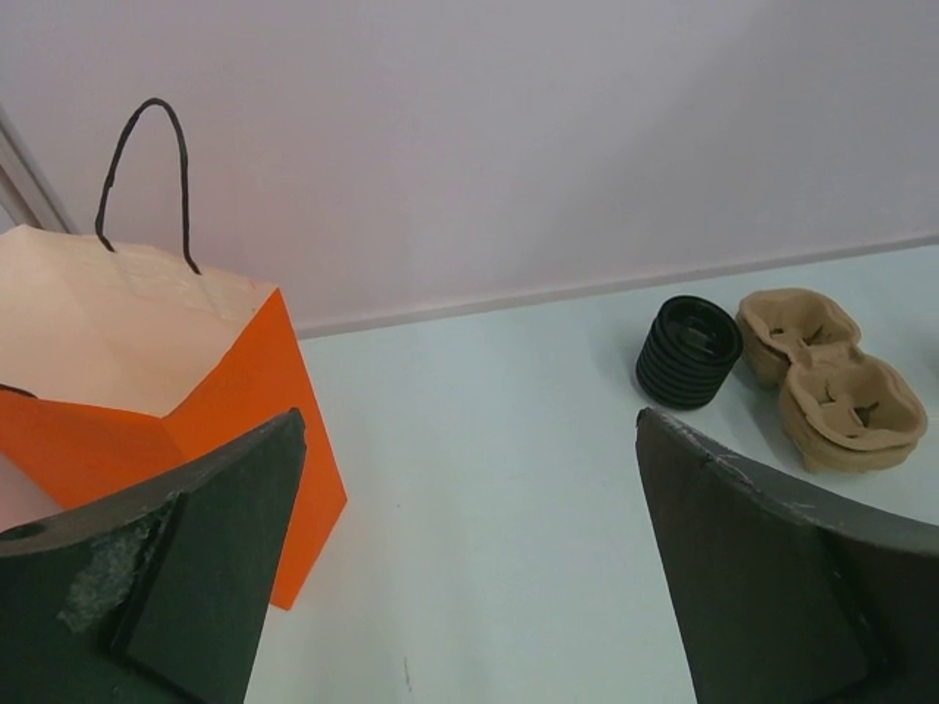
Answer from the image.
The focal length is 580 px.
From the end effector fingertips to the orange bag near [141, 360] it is 44.0 cm.
